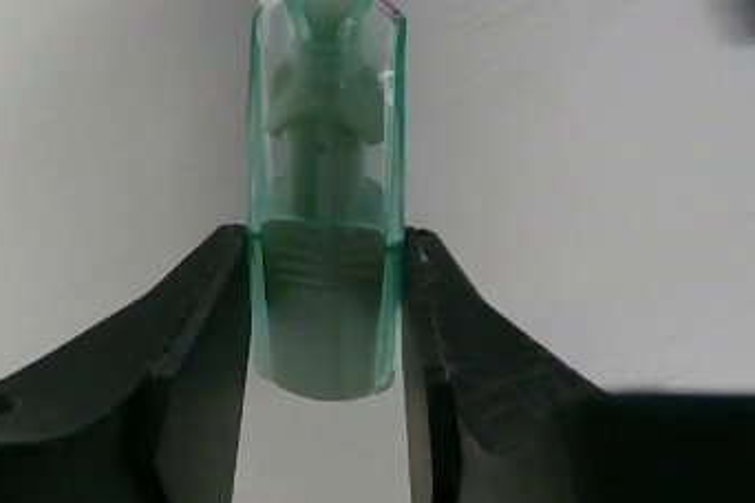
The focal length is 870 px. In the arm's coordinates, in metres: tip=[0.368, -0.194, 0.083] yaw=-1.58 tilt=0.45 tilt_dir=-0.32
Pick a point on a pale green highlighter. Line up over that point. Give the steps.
Pale green highlighter: at (327, 40)
Spot straight below the gripper: (327, 247)
Error right in the picture ≈ 0.001 m
Error up in the picture ≈ 0.037 m
Picture right, in the arm's axes = (cos(yaw), sin(yaw)) = (cos(-1.58), sin(-1.58)) = (-0.009, -1.000)
Picture up, in the arm's axes = (-sin(yaw), cos(yaw)) = (1.000, -0.009)
Move = error right · picture right + error up · picture up = 0.001 · (-0.009, -1.000) + 0.037 · (1.000, -0.009) = (0.037, -0.001) m
Goal = tip + move = (0.368, -0.194) + (0.037, -0.001) = (0.405, -0.195) m
Distance to move = √(0.037² + (-0.001)²) = 0.037 m
Already lined up (within 0.02 m)? 0.037 ≥ 0.02, so no
